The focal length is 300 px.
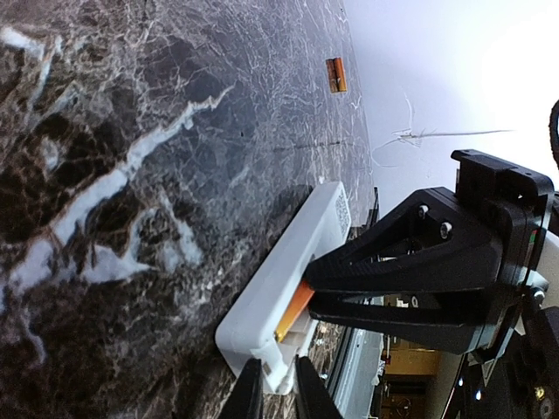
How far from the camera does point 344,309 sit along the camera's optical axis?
0.12 meters

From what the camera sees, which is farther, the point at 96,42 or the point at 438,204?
the point at 438,204

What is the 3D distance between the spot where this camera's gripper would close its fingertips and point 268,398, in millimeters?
60

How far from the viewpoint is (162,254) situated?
0.260 feet

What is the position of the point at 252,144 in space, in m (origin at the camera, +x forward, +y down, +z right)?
(0.132, -0.030, -0.009)

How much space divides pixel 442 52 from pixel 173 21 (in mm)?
701

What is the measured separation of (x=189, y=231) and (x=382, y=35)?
2.289 ft

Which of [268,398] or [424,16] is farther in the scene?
[424,16]

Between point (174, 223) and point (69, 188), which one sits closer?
point (69, 188)

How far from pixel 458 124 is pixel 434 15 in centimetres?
26.8

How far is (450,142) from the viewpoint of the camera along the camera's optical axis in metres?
0.63

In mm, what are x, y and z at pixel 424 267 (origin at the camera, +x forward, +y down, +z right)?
(101, 21, 57)

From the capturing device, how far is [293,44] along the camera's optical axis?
0.19m

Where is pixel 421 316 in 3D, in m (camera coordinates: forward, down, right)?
(0.113, 0.046, 0.064)

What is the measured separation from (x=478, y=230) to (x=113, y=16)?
14.2cm

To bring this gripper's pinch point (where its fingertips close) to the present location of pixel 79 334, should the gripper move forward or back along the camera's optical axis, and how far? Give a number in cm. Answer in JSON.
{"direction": "back", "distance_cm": 4.0}

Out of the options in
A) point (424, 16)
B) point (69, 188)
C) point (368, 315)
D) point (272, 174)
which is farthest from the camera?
point (424, 16)

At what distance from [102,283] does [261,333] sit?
5.5cm

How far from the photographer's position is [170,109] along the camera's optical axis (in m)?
0.08

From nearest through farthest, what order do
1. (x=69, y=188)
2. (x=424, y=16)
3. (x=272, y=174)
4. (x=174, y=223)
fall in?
(x=69, y=188) < (x=174, y=223) < (x=272, y=174) < (x=424, y=16)

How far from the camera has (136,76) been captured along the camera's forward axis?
7.0 cm

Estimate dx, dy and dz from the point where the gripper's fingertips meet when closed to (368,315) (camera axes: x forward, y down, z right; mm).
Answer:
(26, -10, 38)

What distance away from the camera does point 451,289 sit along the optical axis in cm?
9.9

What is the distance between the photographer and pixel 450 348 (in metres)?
0.11

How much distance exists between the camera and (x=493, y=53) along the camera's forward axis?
50.1 cm

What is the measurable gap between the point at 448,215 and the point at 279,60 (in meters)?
0.13

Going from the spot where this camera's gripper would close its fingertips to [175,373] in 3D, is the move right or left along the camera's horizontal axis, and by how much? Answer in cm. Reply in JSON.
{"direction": "left", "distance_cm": 3.2}
